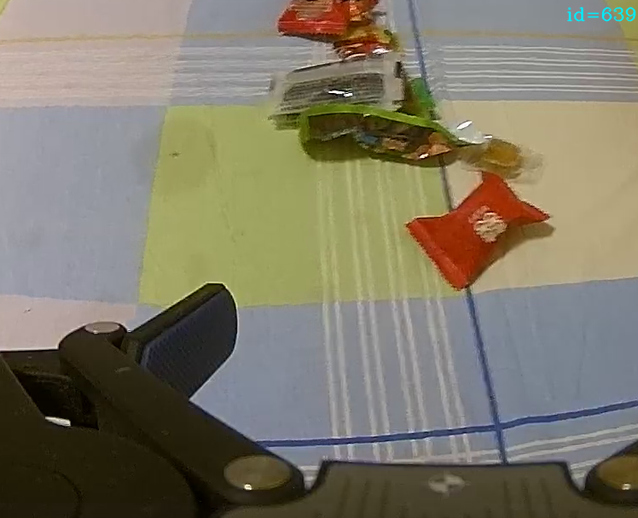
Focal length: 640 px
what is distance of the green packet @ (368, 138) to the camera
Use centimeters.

Maybe 37.2 centimetres.

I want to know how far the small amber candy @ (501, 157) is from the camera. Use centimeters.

About 37.1 centimetres from the camera.

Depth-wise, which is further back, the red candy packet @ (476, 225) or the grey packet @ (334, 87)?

the grey packet

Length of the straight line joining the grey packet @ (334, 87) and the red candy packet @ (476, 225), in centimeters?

Looks like 12.6 centimetres.

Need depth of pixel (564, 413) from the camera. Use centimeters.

29.0 centimetres.

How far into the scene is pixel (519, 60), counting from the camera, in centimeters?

Its depth is about 43.2 centimetres.

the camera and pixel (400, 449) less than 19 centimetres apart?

No.

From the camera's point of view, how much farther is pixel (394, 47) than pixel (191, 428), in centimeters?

Pixel (394, 47) sits 36.8 centimetres further back.

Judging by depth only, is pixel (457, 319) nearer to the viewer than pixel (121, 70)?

Yes.

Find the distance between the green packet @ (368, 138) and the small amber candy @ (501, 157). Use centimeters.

About 8.2 centimetres.

